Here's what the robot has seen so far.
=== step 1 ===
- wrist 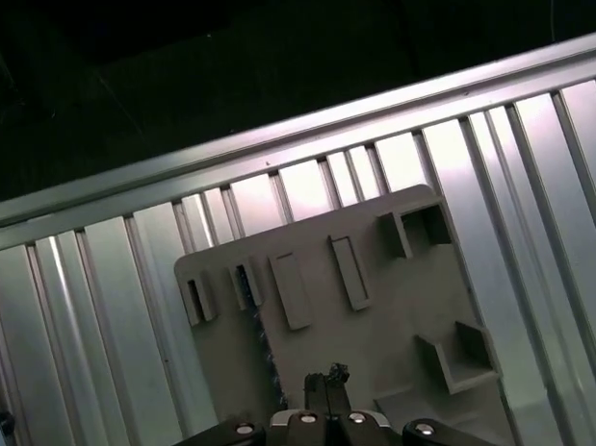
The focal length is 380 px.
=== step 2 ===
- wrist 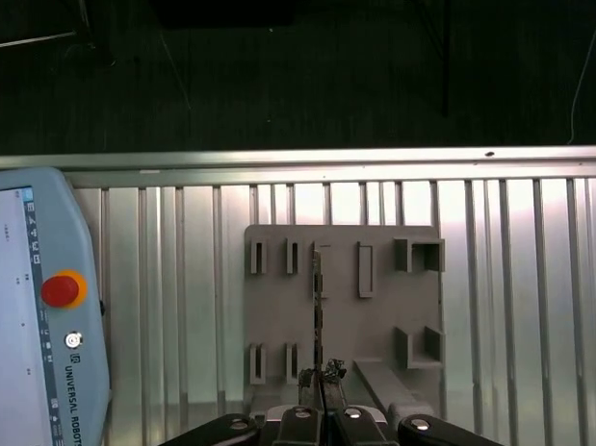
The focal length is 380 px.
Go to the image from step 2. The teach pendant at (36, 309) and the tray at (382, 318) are 34.7 centimetres apart.
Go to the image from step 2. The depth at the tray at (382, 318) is 40.4 centimetres.
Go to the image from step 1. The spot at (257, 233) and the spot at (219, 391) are 12.2 centimetres apart.
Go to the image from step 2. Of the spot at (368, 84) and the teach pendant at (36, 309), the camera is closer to the teach pendant at (36, 309).
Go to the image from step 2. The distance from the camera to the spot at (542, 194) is 42.6 centimetres.
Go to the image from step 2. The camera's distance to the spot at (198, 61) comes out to 120.5 centimetres.
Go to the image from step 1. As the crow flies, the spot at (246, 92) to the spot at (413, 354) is 96.4 centimetres.
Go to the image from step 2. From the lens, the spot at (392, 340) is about 40.4 centimetres away.
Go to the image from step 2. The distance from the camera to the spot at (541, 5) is 128.2 centimetres.
